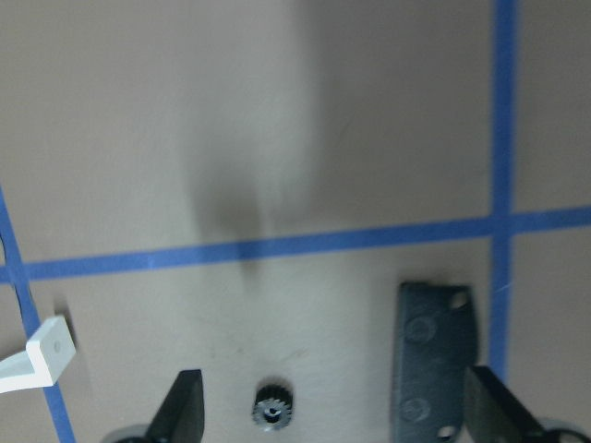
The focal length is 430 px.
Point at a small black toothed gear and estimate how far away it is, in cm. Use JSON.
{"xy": [273, 401], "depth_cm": 22.2}
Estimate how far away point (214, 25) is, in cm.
18.4
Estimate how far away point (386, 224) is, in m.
0.204
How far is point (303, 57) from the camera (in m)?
0.186
